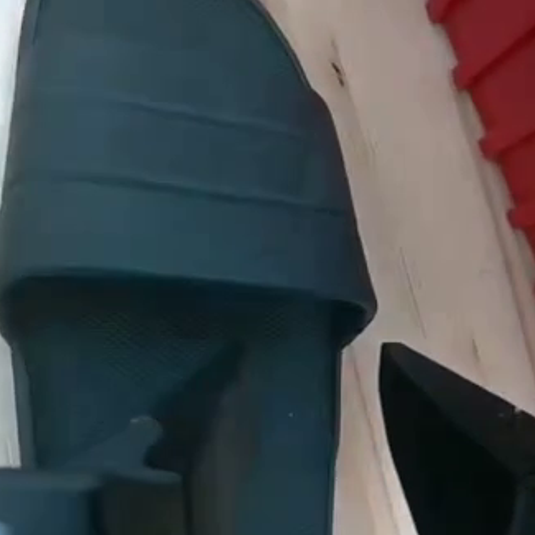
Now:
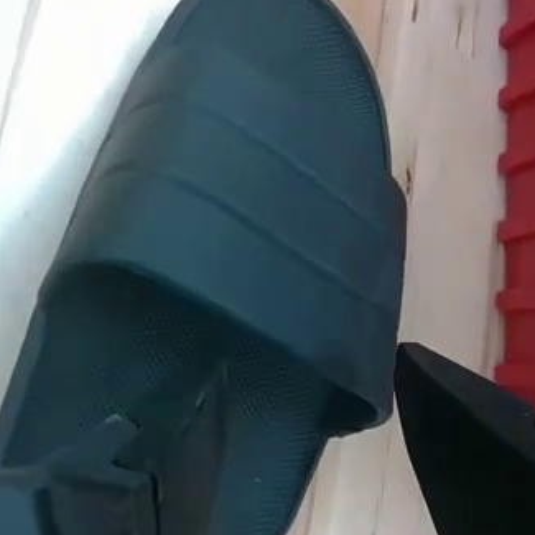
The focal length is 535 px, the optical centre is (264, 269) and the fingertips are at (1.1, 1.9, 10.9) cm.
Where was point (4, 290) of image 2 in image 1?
out of view
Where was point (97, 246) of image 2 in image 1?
[9, 264]
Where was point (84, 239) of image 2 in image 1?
[1, 263]
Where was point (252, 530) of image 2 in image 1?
[306, 463]
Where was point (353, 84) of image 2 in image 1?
[238, 15]
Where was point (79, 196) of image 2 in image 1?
out of view
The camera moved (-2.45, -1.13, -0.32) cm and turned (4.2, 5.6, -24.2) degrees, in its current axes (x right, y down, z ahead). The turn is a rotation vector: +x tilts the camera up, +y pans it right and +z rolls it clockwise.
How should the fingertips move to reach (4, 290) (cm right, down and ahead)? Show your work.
Same point in image 1: out of view, so can't triangulate
Estimated depth ≈ 14.7 cm
Right of the camera = (x − centre x) × depth / focal length = (4 − 264) × 14.7 / 535 = -7.1 cm
Down from the camera = (y − centre y) × depth / focal length = (290 − 269) × 14.7 / 535 = 0.6 cm
From the fingertips = (right, down, depth) − fingertips = (-7.1, 0.6, 14.7) − (1.1, 1.9, 10.9) = (-8.2, -1.3, 3.8) cm
Between the fingers? no
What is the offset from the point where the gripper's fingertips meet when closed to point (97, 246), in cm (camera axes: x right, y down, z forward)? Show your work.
Same point in image 1: (9, 264)
Lens distortion: small
Corrected for the turn = (9, 264) rotated by (-4.2, -5.6, 24.2) degrees = (-38, 183)
Shift in x = -38 − 97 = -135 px
Pixels from centre = -38 − 264 = -302 px
Depth = (focal length × move right − pixels from centre × move ahead) / shift = (535 × (-2.45) − (-302) × (-0.32)) / (-135) = (-1310.75 − 96.64) / (-135) = -1407.39 / (-135) = 10.4 cm
Right of the camera = (x − centre x) × depth / focal length = (97 − 264) × 10.4 / 535 = -3.2 cm
Down from the camera = (y − centre y) × depth / focal length = (246 − 269) × 10.4 / 535 = -0.4 cm
From the fingertips = (right, down, depth) − fingertips = (-3.2, -0.4, 10.4) − (1.1, 1.9, 10.9) = (-4.3, -2.3, -0.5) cm
Between the fingers? no
